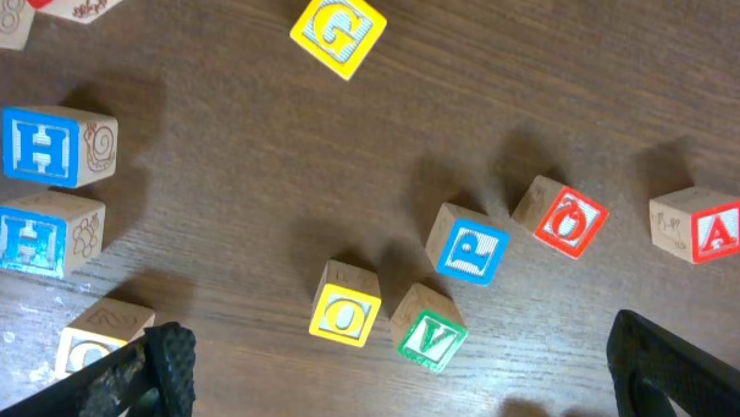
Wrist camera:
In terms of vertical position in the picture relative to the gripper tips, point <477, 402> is further down.
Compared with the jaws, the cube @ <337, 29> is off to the left.
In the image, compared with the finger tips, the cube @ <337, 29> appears higher.
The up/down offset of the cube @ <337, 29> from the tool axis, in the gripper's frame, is 64mm up.
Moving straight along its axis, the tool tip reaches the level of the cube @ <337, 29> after 112mm.
